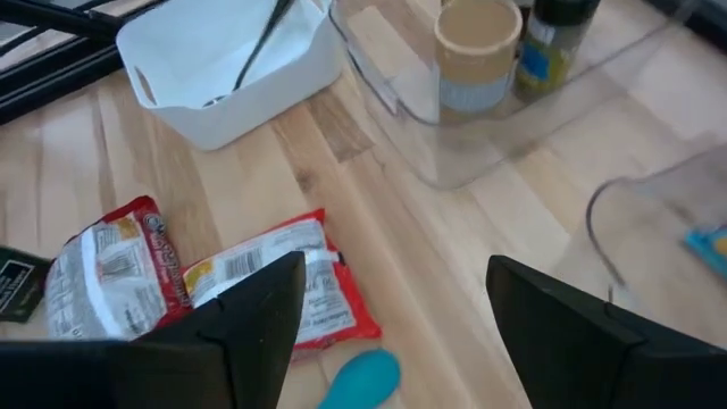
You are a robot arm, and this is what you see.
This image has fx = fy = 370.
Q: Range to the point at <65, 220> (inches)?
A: 15.0 inches
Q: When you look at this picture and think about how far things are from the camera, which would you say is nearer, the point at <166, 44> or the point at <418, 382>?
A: The point at <418, 382>
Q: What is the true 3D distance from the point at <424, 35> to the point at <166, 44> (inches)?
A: 11.2 inches
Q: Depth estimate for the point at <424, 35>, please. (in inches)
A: 16.2 inches
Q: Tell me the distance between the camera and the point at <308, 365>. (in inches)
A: 11.1 inches
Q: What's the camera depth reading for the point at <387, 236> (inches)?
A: 12.5 inches
